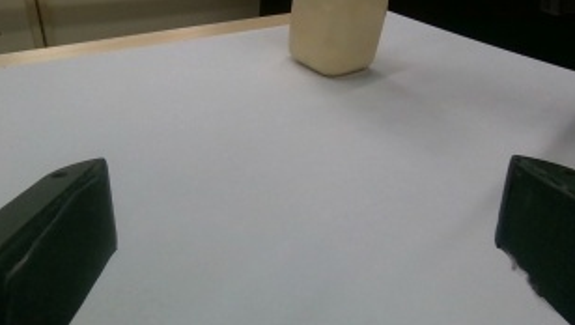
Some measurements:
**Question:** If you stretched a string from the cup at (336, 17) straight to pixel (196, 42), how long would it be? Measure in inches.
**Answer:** ~7.2 in

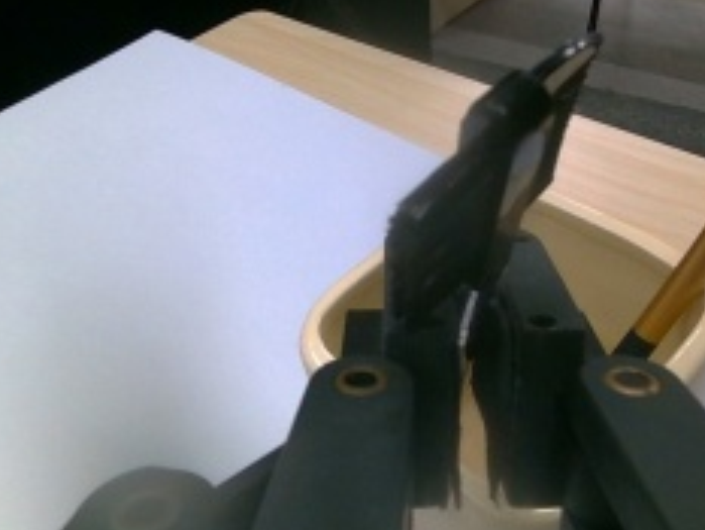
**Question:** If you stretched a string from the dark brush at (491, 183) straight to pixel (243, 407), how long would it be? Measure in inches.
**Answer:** ~9.0 in

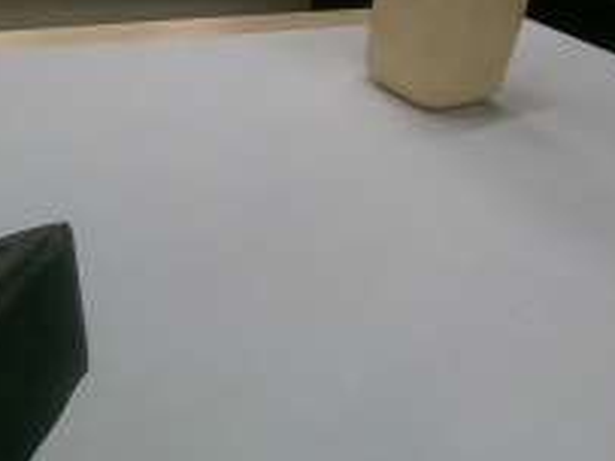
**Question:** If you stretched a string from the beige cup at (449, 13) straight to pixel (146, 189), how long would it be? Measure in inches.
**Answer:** ~8.6 in

